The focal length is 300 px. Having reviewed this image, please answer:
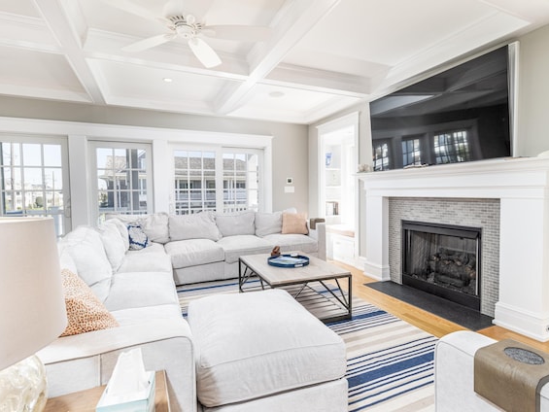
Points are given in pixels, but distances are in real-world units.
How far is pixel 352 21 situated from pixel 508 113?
4.79 feet

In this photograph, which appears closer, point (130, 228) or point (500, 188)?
point (500, 188)

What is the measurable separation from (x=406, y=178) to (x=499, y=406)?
112 inches

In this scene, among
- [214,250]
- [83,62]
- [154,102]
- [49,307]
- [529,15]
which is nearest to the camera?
[49,307]

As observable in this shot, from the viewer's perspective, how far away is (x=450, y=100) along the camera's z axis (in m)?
2.80

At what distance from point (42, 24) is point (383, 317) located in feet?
12.3

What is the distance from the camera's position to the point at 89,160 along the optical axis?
4.53 metres

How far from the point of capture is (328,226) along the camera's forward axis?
554 cm

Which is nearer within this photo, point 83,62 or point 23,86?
point 83,62

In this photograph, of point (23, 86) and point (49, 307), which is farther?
point (23, 86)

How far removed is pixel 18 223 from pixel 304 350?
1.20m

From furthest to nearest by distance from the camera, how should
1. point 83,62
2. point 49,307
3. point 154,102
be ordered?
point 154,102, point 83,62, point 49,307

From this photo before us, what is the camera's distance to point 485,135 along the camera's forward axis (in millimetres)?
2530

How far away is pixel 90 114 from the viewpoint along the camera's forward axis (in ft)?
14.4

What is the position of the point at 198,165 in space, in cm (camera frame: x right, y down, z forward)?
(-128, -69, 517)

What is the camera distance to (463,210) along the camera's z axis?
294cm

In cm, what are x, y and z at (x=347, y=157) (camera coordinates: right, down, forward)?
(139, -92, 575)

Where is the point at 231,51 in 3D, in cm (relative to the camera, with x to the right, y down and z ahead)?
(-43, -157, 310)

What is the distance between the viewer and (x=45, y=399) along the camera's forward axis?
2.59 feet

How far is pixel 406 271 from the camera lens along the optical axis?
3.61 m

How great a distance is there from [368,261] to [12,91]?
507cm

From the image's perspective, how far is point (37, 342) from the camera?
0.60 metres

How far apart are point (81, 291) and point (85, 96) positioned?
3.83m
